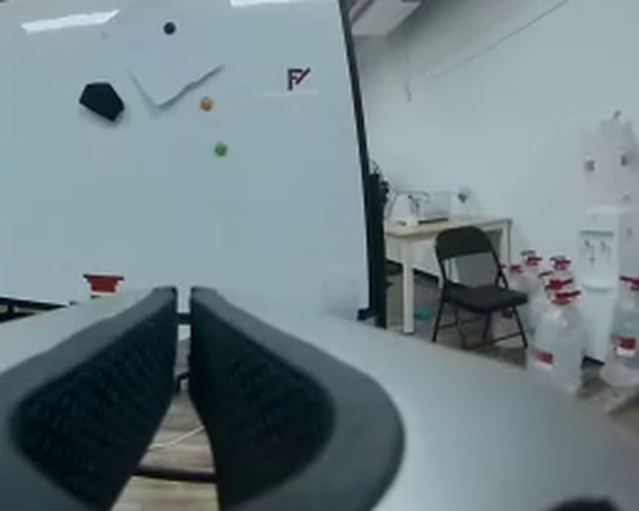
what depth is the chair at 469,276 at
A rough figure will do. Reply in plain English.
The chair at 469,276 sits about 3.6 metres away.

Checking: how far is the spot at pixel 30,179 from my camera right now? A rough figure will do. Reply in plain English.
0.8 metres.

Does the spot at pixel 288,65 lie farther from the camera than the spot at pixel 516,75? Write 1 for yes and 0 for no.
0

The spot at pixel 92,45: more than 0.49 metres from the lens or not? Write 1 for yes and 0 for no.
1

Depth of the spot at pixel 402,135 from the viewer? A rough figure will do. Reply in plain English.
Roughly 4.7 metres.

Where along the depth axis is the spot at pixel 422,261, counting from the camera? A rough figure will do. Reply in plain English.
It's about 4.5 metres away.

